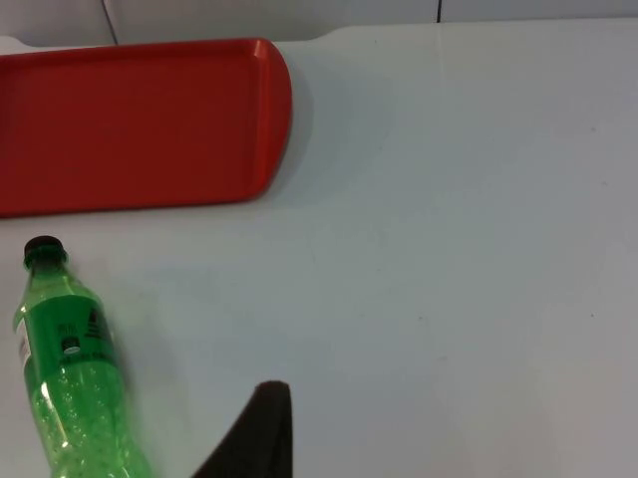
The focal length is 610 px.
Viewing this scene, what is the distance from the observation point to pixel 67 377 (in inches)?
15.03

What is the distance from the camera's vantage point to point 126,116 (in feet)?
2.107

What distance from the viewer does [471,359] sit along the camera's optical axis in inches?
17.25

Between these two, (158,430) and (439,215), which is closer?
(158,430)

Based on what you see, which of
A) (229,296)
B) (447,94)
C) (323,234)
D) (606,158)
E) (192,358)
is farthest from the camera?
(447,94)

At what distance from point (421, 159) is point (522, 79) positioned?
0.551 feet

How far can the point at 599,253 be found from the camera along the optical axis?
49.3 cm

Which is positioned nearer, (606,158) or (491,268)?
(491,268)

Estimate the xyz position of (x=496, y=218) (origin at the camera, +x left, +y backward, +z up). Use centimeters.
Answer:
(-15.4, -52.3, 3.3)

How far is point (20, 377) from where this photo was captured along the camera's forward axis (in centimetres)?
45.0

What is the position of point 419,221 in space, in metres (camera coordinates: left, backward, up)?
(-0.088, -0.526, 0.030)

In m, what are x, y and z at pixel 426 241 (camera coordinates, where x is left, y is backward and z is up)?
(-0.091, -0.512, 0.013)

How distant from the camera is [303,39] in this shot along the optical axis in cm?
75.3

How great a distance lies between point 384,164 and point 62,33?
1.527 ft

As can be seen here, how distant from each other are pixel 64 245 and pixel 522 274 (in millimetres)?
386

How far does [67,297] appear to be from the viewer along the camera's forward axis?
1.395 ft

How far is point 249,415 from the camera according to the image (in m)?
0.099

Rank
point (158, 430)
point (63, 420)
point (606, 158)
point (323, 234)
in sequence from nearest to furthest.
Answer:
point (63, 420)
point (158, 430)
point (323, 234)
point (606, 158)

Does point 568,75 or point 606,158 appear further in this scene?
point 568,75

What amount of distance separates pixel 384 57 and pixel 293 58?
0.339 ft

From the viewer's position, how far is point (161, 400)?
432mm

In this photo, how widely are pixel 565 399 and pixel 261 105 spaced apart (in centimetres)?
41.0

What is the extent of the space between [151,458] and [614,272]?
372 mm
